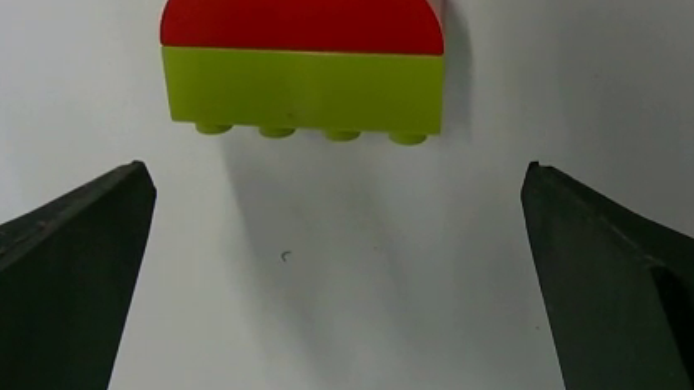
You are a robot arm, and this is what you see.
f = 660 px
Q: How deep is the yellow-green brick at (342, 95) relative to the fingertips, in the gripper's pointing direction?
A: 1.3cm
